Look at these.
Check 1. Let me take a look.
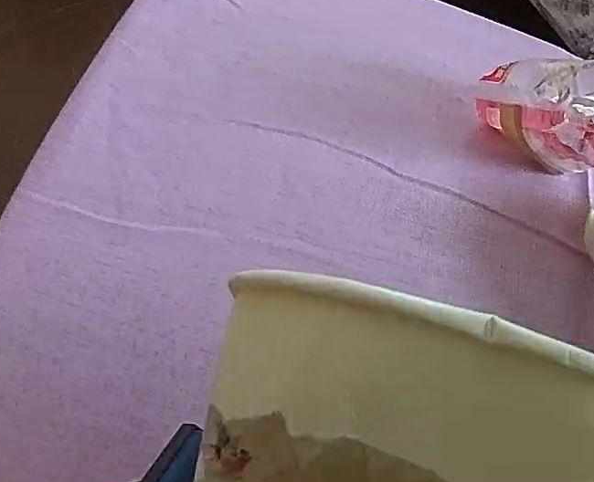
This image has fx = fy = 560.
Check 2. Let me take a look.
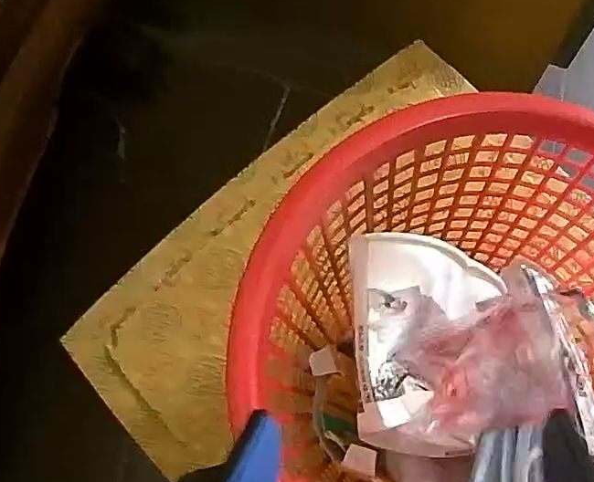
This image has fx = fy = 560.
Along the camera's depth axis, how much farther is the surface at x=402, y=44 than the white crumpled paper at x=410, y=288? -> Roughly 0.300 m.
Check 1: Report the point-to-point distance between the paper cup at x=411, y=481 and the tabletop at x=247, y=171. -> Roughly 0.144 m.
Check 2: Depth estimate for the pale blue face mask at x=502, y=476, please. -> Roughly 0.211 m.
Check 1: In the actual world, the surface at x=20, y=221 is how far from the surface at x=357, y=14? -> Roughly 0.176 m.
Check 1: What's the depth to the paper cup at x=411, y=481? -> Roughly 0.078 m.
